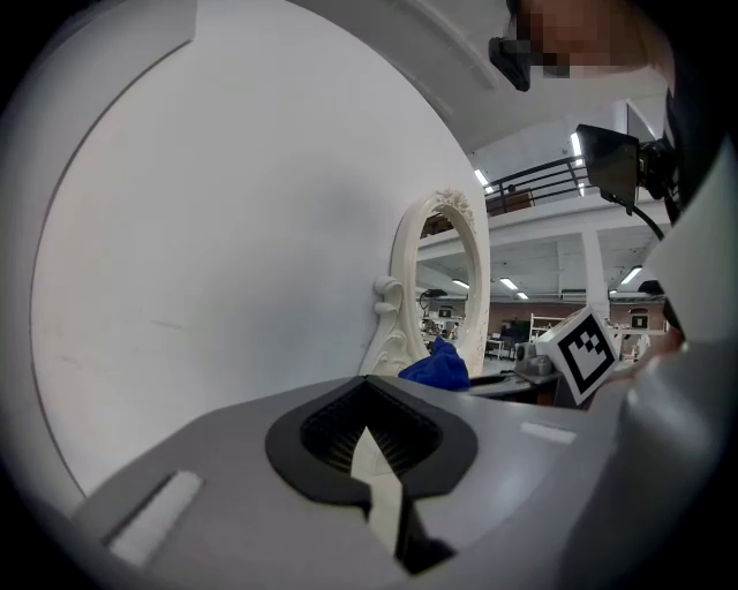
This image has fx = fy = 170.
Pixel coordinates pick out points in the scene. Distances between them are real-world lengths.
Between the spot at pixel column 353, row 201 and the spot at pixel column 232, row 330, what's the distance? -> The vector from the spot at pixel column 353, row 201 to the spot at pixel column 232, row 330 has a length of 385 millimetres.
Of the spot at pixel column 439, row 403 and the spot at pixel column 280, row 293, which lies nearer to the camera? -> Of the spot at pixel column 439, row 403 and the spot at pixel column 280, row 293, the lower depth value goes to the spot at pixel column 439, row 403.
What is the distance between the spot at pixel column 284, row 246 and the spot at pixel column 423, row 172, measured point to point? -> A straight line from the spot at pixel column 284, row 246 to the spot at pixel column 423, row 172 would be 585 millimetres long.
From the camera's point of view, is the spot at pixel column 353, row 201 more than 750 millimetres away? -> No.
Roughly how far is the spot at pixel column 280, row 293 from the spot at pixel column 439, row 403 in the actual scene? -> The estimated distance from the spot at pixel column 439, row 403 to the spot at pixel column 280, row 293 is 315 millimetres.
